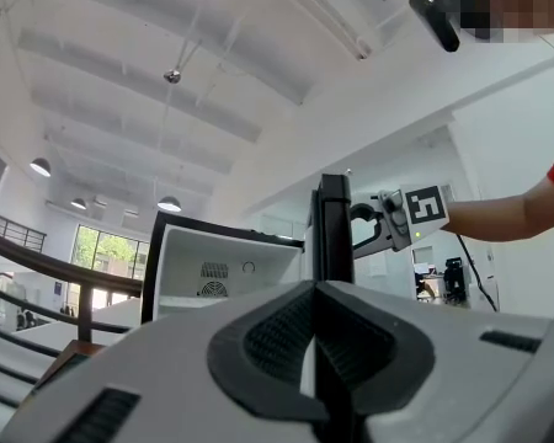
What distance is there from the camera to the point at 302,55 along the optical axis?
1.81 metres

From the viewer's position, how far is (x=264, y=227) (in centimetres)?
418.2

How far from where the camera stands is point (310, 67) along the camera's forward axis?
6.422ft

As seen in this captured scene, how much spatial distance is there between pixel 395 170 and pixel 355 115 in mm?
1923

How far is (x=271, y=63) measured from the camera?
6.511 feet

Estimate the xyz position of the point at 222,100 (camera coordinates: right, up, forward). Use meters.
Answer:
(-0.992, 1.969, 2.723)

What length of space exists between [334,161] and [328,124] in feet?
1.74

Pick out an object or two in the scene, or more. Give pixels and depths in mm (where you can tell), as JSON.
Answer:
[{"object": "fridge", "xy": [217, 265], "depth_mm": 604}, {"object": "edge-on door", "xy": [334, 229]}]

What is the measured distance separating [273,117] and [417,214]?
3342 mm

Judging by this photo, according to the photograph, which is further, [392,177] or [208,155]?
[208,155]

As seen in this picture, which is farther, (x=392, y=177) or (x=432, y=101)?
(x=392, y=177)

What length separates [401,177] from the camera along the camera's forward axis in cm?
280.1

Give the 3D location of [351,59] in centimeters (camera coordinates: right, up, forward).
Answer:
(81.2, 192.3, 158.5)

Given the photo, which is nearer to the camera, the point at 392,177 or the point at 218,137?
the point at 392,177

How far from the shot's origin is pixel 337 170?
1900 mm

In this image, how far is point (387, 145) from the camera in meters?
1.39

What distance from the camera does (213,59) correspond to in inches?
78.04

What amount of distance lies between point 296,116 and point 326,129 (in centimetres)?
85.9
